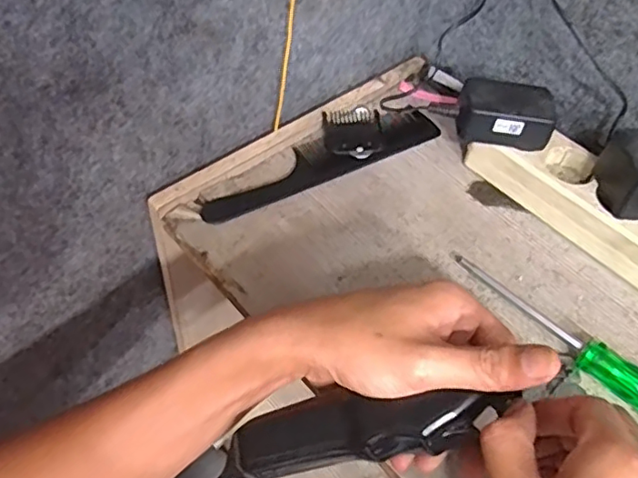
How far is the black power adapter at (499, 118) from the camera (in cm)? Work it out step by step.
Endpoints: (456, 117), (556, 116)
True size ≈ 7.7 cm
Apparent size = √((556 - 456)² + (117 - 116)²) = 100 px
Focal length ≈ 600 px
Distance from the camera = focal length · true size / apparent size = 600 · 7.7 / 100 = 46.2 cm
